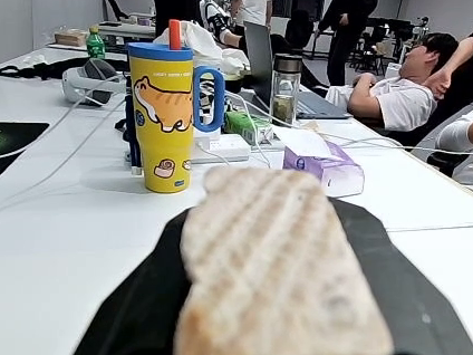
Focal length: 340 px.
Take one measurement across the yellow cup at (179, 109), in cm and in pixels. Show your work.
Physical span ≈ 20.7 cm
Endpoints: (174, 51), (187, 187)
Apparent span = √((187 - 174)² + (187 - 51)²) = 137 px
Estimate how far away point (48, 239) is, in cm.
39.7
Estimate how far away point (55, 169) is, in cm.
56.3
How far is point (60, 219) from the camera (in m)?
0.438
